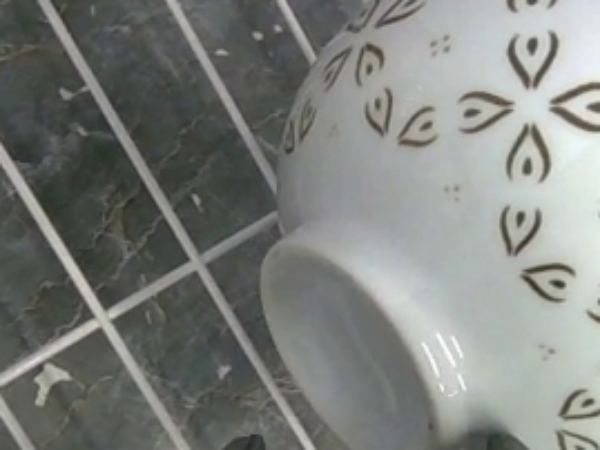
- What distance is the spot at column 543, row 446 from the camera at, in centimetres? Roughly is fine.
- 14 centimetres
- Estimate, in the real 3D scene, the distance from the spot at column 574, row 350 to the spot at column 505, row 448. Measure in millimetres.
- 18 millimetres
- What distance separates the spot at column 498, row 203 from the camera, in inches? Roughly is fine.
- 5 inches
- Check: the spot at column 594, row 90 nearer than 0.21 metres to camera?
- Yep
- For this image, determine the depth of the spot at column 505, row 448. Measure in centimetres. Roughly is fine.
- 13 centimetres
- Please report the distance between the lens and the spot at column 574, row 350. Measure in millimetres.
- 126 millimetres
